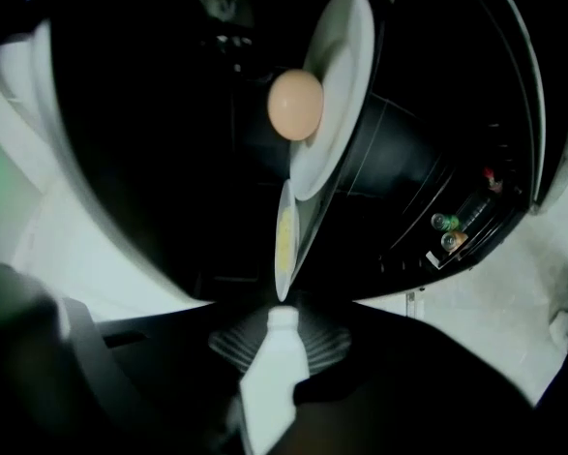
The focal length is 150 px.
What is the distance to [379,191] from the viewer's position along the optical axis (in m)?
0.385

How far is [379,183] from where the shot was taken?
1.200ft

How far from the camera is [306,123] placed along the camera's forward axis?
0.086 metres

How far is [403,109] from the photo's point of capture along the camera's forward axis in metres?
0.215

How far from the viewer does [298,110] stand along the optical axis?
80 mm

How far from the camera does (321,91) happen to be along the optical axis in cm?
7.3

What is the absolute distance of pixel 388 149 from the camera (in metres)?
0.290
